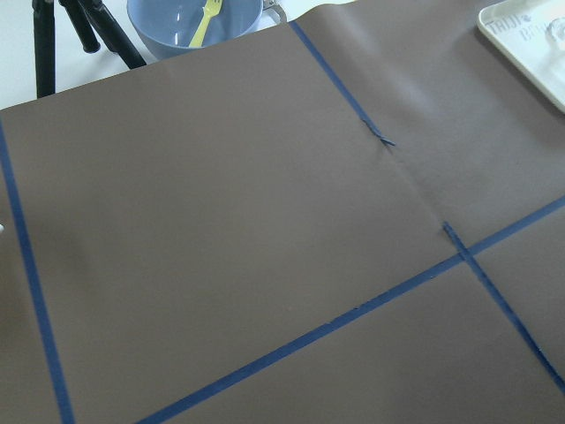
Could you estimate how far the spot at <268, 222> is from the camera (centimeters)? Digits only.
43.5
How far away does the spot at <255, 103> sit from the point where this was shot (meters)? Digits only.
0.512
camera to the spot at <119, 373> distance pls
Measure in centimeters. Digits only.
35.3
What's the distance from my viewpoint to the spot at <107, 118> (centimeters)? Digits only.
48.2
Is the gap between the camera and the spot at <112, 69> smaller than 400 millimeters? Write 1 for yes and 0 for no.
0
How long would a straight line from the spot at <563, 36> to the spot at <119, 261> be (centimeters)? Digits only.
68.8
